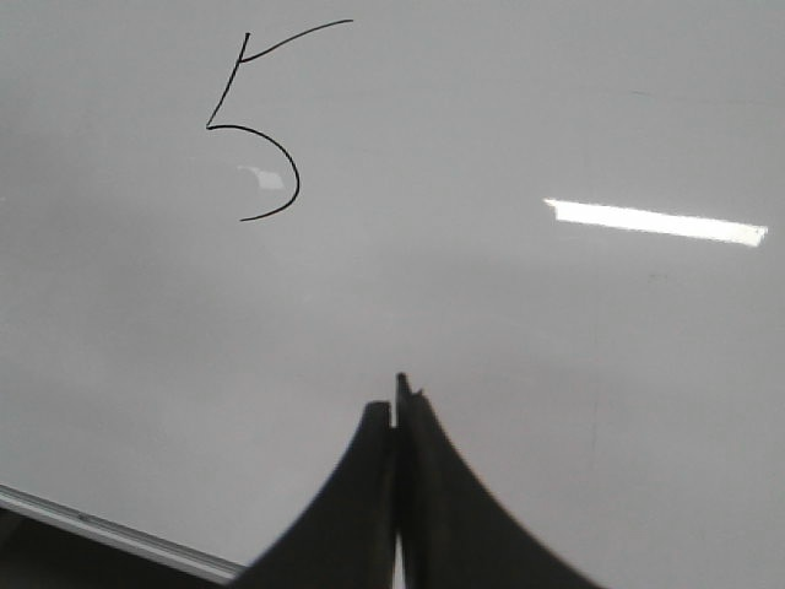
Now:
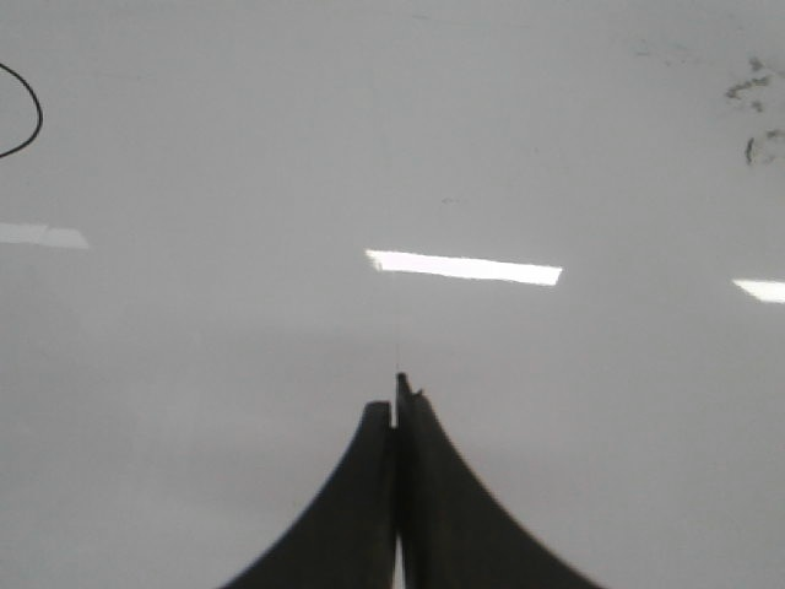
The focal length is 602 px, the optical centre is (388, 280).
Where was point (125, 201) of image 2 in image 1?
[362, 257]
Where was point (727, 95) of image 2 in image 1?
out of view
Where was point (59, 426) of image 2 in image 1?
[306, 430]
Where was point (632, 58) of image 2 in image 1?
out of view
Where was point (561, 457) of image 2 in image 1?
[745, 530]
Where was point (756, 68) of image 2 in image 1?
out of view
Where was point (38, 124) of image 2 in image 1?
[298, 188]
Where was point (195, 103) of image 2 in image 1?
[423, 176]
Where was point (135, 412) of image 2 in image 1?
hidden
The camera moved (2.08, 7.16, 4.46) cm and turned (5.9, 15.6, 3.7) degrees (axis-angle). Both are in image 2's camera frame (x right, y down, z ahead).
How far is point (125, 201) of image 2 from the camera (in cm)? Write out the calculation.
Match in image 1: (362, 257)
Lens distortion: small
Corrected for the turn = (362, 257) rotated by (-5.9, -15.6, -3.7) degrees = (192, 327)
Parallax in y = 327 - 201 = 126 px
Pixels from centre = 327 - 280 = 47 px
Depth = (focal length · move down - pixels from centre · move ahead) / parallax = (602 · 7.16 - 47 · 4.46) / 126 = (4310.32 - 209.62) / 126 = 4100.7 / 126 = 32.5 cm
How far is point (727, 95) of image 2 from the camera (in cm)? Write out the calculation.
Match in image 1: out of view, so can't triangulate
Depth by eye ≈ 32.6 cm
